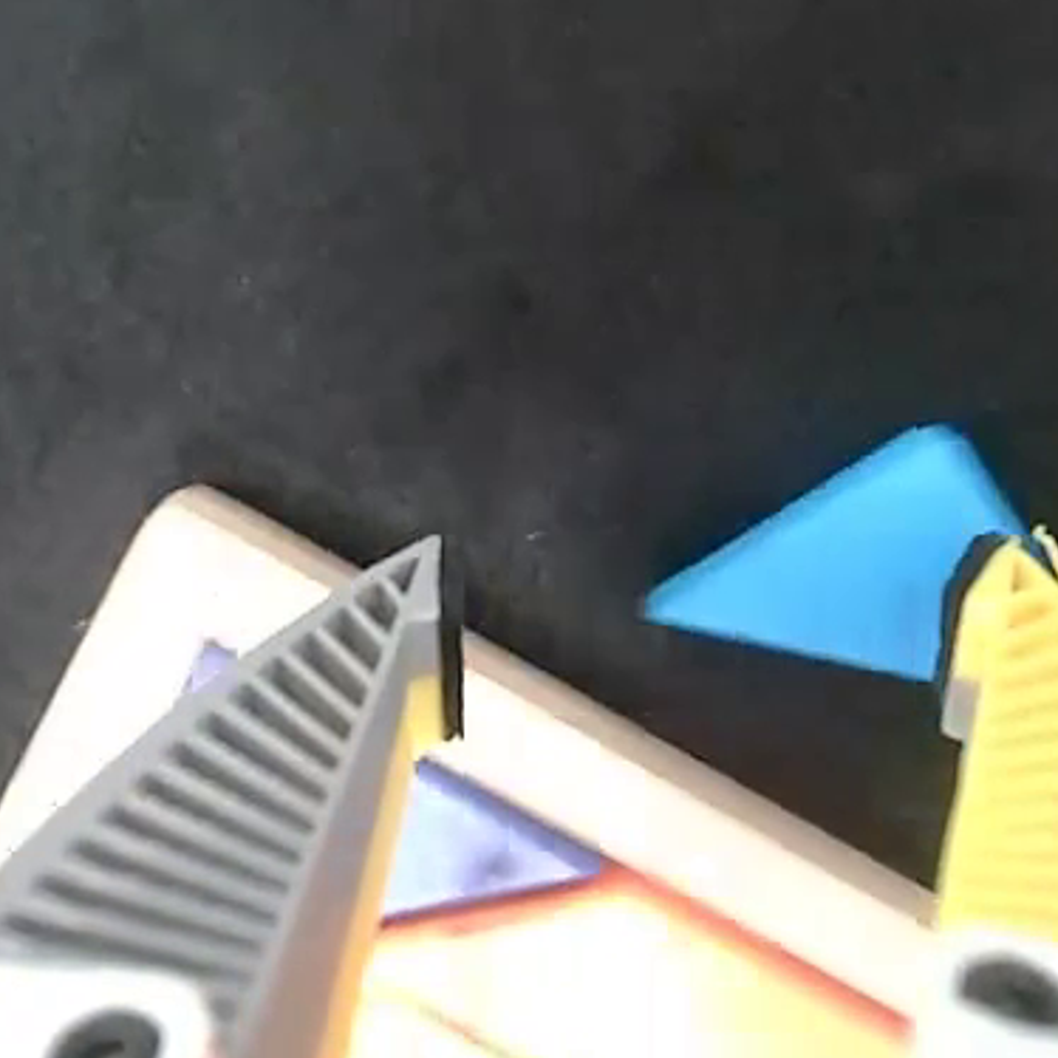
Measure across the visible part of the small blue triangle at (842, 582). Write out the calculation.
Actual size: about 2.2 cm
Opposite edges: (791, 500), (903, 678)
Size in the image = sqrt((903 - 791)^2 + (678 - 500)^2) = 210 px
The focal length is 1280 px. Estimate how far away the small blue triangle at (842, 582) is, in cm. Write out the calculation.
Depth = focal length * actual size / size in the image = 1280 * 2.2 / 210 = 13.4 cm
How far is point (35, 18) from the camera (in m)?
0.13
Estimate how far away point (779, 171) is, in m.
0.13
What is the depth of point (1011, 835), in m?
0.09
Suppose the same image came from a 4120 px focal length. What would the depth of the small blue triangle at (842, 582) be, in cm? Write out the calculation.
Depth = focal length * actual size / size in the image = 4120 * 2.2 / 210 = 43.2 cm
